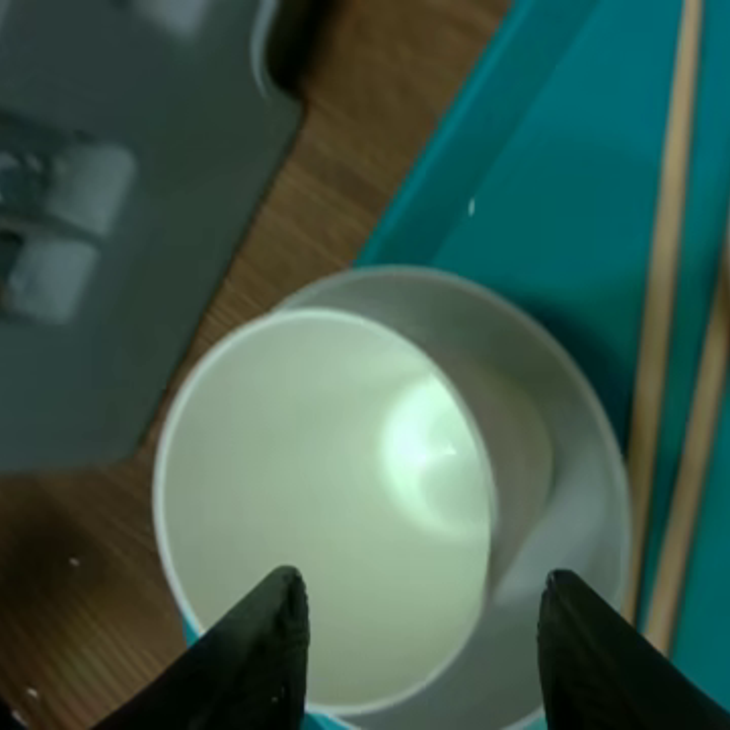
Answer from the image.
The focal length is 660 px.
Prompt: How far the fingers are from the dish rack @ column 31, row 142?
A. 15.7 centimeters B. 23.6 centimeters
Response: A

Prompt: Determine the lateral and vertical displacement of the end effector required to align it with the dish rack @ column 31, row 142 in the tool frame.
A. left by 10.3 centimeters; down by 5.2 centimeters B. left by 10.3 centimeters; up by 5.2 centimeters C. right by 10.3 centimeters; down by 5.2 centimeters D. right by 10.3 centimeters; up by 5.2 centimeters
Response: B

